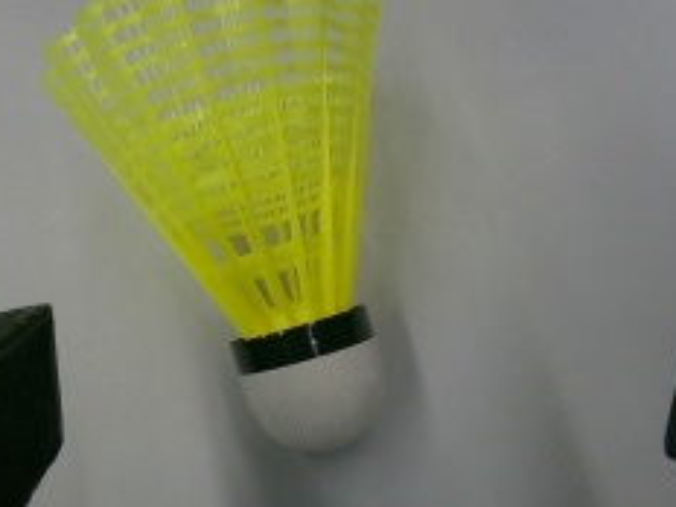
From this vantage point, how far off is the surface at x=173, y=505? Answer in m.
0.123 meters.

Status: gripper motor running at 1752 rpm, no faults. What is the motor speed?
The motor speed is 1752 rpm.

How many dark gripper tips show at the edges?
Two dark gripper tips are visible, one on each side.

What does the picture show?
A yellow shuttlecock with a white rounded base and a black band lies on a plain grey-white surface between two dark gripper tips.

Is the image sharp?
No, the image is somewhat soft and grainy.

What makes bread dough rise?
Yeast

